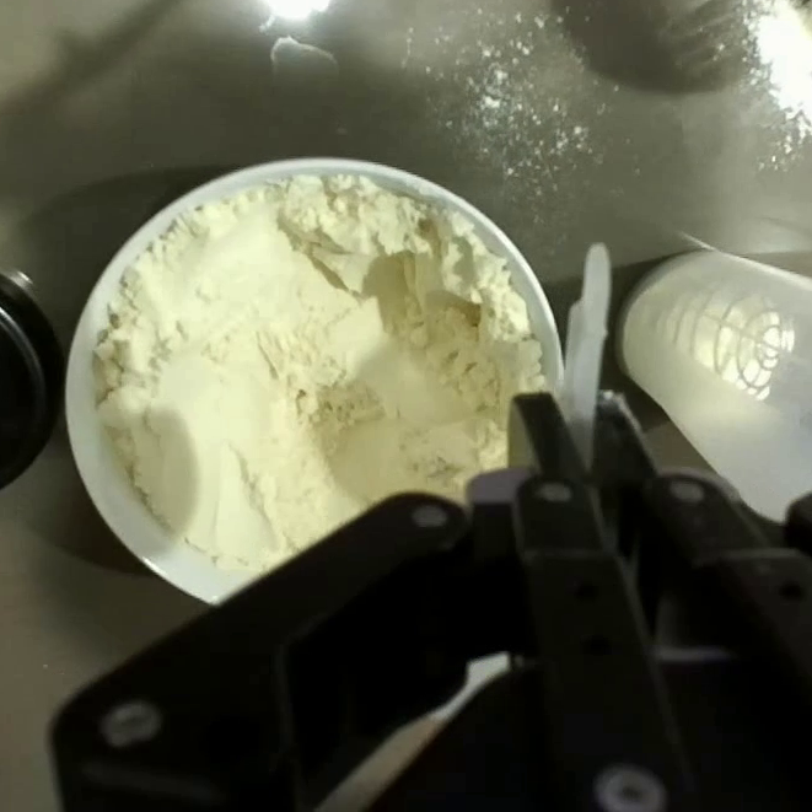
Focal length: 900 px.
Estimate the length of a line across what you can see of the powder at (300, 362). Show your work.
Actual size ~ 14.0 cm
Edge pixels: (110, 434), (510, 285)
Apparent size = sqrt((510 - 110)**2 + (434 - 285)**2) = 427 px
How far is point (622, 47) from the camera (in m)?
0.345
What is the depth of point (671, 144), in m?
0.361
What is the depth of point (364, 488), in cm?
34.1
